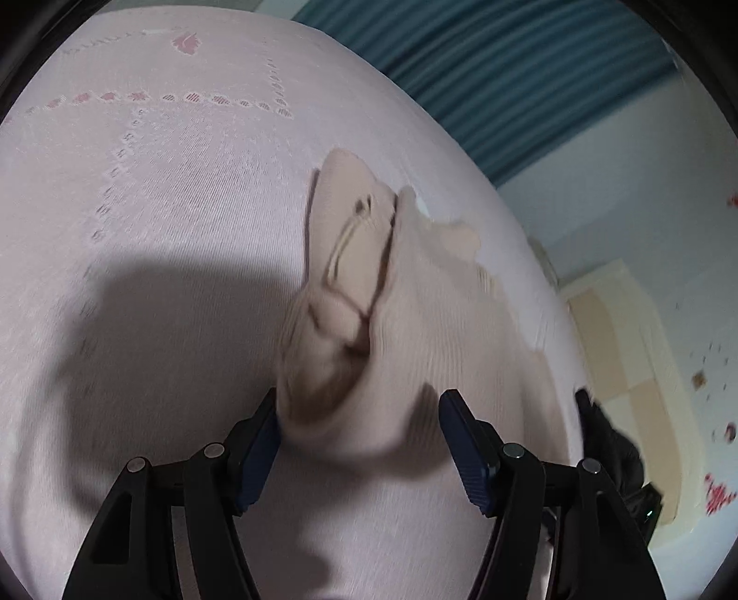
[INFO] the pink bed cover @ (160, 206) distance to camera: 102 mm
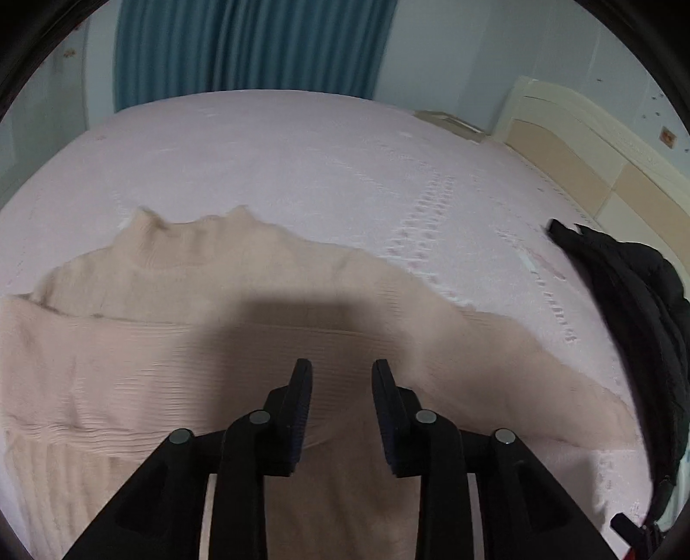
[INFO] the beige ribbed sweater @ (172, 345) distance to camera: 168 mm
